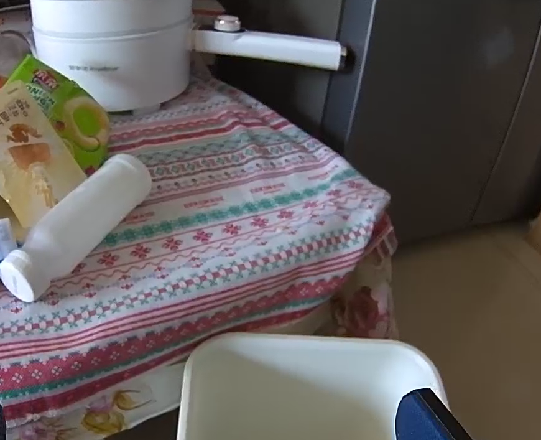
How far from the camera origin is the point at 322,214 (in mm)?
391

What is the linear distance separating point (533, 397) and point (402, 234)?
398 millimetres

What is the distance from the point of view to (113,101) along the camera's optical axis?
1.647 feet

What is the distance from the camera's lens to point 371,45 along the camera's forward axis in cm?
53.6

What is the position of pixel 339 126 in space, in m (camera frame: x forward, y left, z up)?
(0.616, -0.101, 0.135)

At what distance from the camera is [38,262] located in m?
0.270

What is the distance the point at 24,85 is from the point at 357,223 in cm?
33.3

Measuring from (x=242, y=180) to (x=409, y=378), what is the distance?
251 millimetres

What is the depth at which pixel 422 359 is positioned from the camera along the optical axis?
0.356 meters

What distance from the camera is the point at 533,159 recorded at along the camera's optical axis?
36.68 inches

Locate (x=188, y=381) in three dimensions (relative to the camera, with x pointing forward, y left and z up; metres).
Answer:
(0.304, 0.058, -0.119)

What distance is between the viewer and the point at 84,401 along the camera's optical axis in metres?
0.266

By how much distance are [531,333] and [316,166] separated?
0.612 meters

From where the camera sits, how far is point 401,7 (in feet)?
1.709

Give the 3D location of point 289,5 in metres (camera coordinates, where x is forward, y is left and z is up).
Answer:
(0.657, -0.041, 0.350)

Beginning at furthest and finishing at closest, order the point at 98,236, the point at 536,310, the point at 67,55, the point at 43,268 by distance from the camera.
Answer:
the point at 536,310 > the point at 67,55 > the point at 98,236 > the point at 43,268

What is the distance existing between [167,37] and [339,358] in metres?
0.409

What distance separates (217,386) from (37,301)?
0.543 feet

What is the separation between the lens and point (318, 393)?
0.391m

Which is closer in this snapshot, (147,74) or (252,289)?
(252,289)

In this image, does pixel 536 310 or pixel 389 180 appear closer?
pixel 389 180

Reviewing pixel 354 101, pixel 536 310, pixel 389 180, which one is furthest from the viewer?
pixel 536 310

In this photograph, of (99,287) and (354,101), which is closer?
(99,287)
